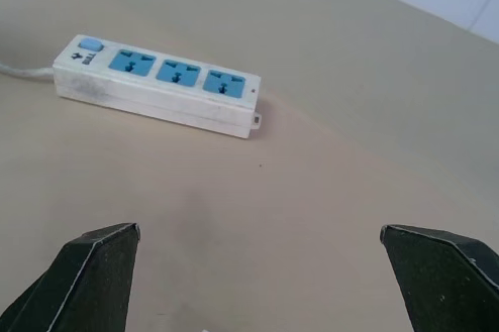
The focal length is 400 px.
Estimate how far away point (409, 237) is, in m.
0.089
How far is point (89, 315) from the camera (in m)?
0.070
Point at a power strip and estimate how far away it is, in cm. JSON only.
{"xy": [100, 72], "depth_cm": 31.1}
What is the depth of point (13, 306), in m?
0.063
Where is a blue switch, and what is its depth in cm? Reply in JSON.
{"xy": [89, 43], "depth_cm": 32.9}
